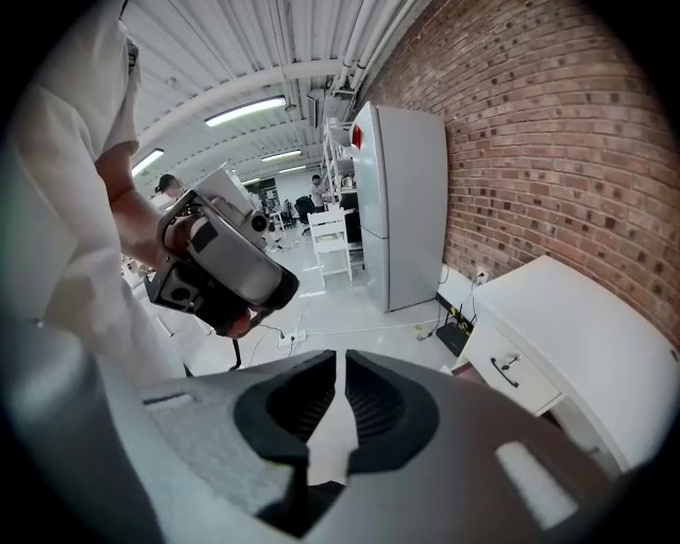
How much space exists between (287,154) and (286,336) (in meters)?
5.230

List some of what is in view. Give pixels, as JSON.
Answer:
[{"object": "desk", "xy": [574, 318]}, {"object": "drawer handle", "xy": [504, 368]}]

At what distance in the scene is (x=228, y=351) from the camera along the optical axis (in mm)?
1182

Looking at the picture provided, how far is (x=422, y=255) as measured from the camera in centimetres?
116.4

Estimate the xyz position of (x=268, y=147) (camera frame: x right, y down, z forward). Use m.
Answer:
(-2.165, -3.723, 3.975)

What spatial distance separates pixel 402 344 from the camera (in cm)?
105.2

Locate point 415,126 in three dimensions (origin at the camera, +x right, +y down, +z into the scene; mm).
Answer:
(488, -898, 757)

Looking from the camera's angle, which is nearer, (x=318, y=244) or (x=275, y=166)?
(x=318, y=244)

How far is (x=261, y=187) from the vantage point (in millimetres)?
4593

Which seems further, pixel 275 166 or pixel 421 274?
pixel 275 166

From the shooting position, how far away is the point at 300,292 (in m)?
1.892

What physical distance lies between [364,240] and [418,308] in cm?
79.6

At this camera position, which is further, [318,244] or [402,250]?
[318,244]

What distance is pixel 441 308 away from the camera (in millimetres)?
1272

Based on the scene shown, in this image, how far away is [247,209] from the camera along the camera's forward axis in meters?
0.155

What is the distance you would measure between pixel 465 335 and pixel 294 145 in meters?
6.013

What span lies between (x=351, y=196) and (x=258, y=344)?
79.28 inches

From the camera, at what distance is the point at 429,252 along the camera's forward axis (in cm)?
116.6
